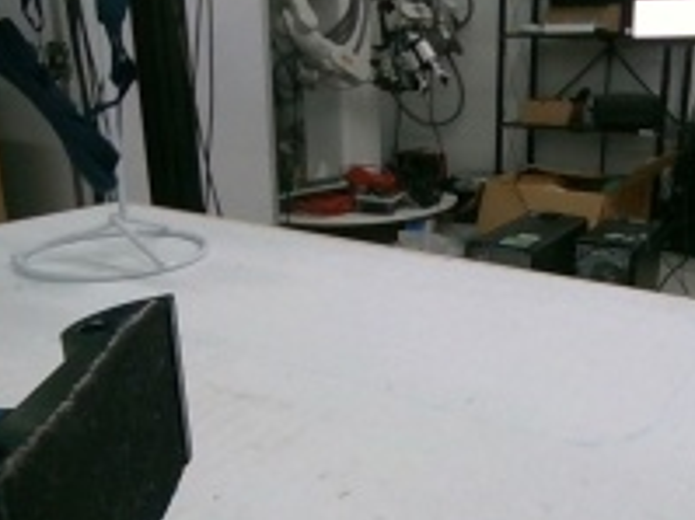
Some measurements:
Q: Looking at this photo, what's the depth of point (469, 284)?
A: I'd say 49 cm.
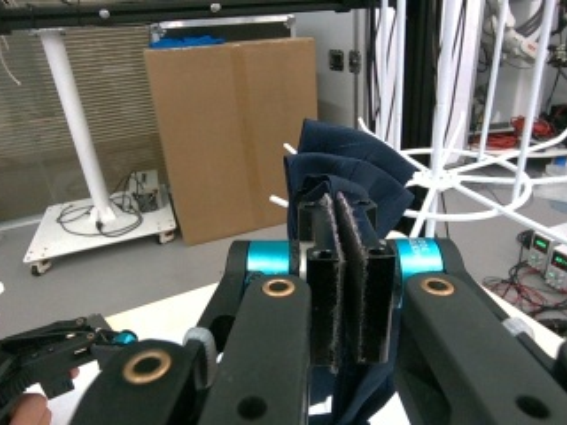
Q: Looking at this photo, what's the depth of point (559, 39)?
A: I'd say 243 cm.
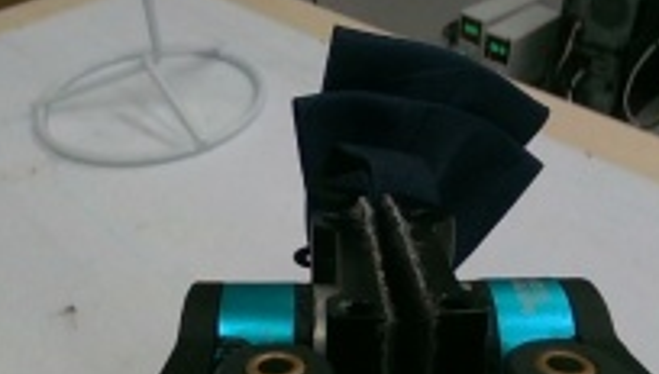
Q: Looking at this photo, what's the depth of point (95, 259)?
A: I'd say 31 cm.
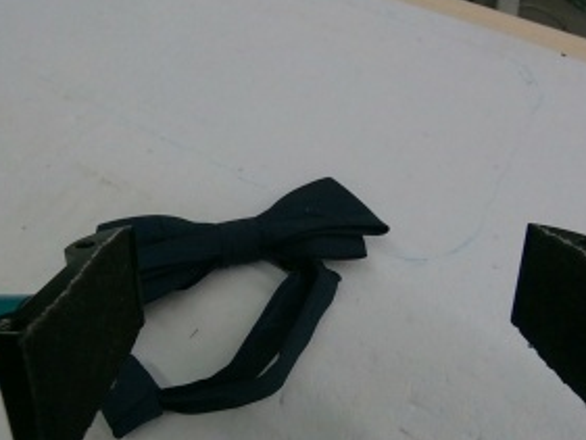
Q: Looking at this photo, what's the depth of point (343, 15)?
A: I'd say 32 cm.
